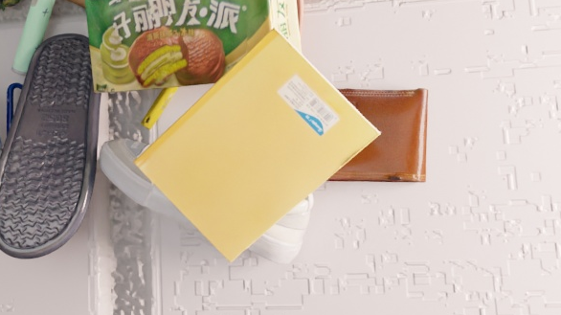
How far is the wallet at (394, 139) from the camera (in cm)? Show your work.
Edge pixels: (329, 179), (425, 179)
True size parallel to the image plane ≈ 10.2 cm
Apparent size = 425 - 329 = 96 px
Focal length ≈ 880 px
Distance from the camera = focal length * true size / apparent size = 880 * 10.2 / 96 = 93.5 cm
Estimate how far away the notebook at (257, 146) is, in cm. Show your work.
Edge pixels: (185, 216), (328, 80)
True size parallel to the image plane ≈ 19.4 cm
Apparent size = sqrt((328 - 185)^2 + (216 - 80)^2) = 197 px
Distance from the camera = focal length * true size / apparent size = 880 * 19.4 / 197 = 86.7 cm
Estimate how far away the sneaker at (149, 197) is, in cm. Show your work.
Edge pixels: (99, 166), (307, 228)
True size parallel to the image plane ≈ 23.1 cm
Apparent size = sqrt((307 - 99)^2 + (228 - 166)^2) = 217 px
Distance from the camera = focal length * true size / apparent size = 880 * 23.1 / 217 = 93.7 cm
